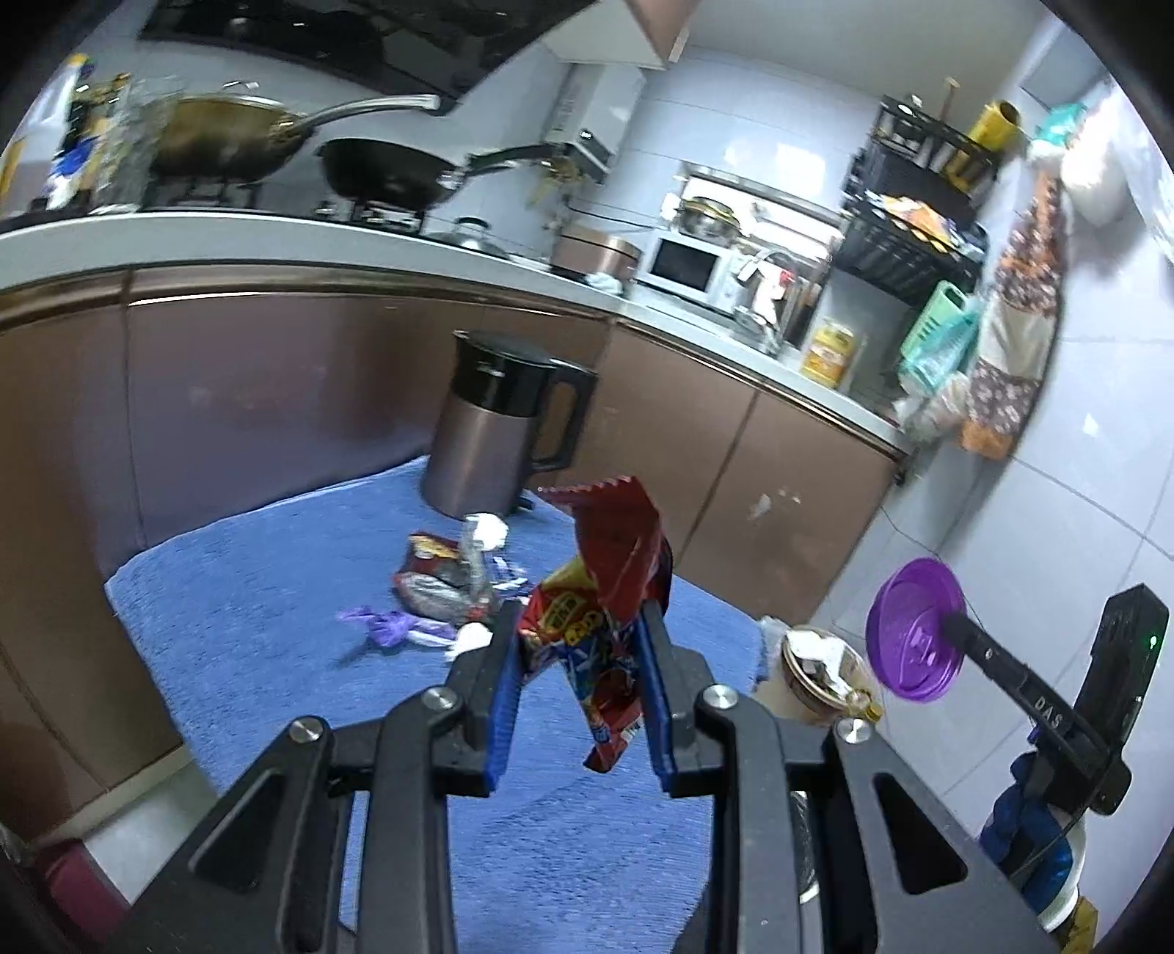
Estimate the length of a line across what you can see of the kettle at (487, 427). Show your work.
Real size ≈ 19.1 cm
Opposite edges: (439, 417), (575, 447)
Apparent size = √((575 - 439)² + (447 - 417)²) = 139 px
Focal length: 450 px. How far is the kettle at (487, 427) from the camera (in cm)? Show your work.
Distance from the camera = focal length · real size / apparent size = 450 · 19.1 / 139 = 61.8 cm
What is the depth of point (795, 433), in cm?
110.1
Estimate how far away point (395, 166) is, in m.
0.586
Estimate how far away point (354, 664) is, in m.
0.345
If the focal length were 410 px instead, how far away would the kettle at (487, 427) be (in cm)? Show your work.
Distance from the camera = focal length · real size / apparent size = 410 · 19.1 / 139 = 56.3 cm
